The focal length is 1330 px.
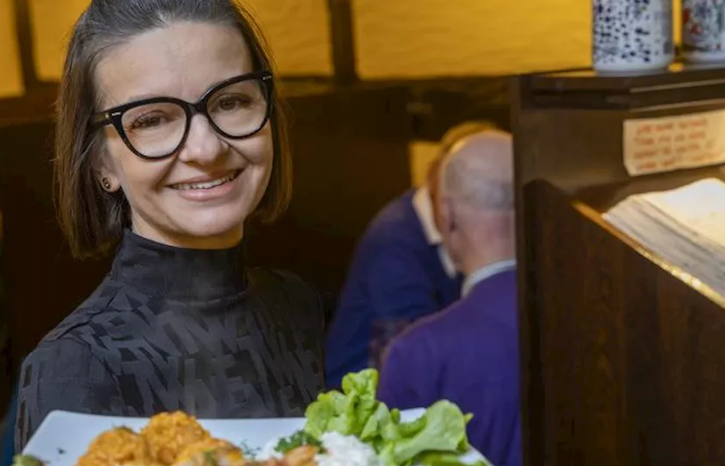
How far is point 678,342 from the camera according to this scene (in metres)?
1.99

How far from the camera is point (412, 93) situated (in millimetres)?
4525

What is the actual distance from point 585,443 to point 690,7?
2.39 feet

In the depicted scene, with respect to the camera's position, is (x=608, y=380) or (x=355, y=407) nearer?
(x=355, y=407)

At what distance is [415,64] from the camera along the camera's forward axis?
4.50 m

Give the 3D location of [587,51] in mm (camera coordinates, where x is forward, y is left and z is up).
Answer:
(3847, -640, 517)

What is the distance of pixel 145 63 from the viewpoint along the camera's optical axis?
1202 mm

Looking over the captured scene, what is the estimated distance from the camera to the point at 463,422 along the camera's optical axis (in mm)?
1146

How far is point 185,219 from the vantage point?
121cm

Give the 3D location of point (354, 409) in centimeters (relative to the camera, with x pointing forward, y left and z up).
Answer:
(118, 1, -16)

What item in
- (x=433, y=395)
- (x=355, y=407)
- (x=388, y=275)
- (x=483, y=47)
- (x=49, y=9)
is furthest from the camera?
(x=49, y=9)

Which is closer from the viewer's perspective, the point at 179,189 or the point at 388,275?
the point at 179,189

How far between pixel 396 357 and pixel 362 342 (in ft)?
2.35

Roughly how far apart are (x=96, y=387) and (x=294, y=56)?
3734mm

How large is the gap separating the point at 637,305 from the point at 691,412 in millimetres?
182

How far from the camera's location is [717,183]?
2.18m

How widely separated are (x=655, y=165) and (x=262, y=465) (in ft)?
4.47

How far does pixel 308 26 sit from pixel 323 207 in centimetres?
69

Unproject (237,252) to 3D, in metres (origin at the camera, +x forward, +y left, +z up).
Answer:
(1.32, 0.12, -0.02)

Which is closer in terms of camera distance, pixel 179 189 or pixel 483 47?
pixel 179 189

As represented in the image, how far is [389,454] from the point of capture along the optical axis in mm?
1135

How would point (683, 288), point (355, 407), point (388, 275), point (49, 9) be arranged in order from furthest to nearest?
1. point (49, 9)
2. point (388, 275)
3. point (683, 288)
4. point (355, 407)

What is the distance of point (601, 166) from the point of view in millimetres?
2233
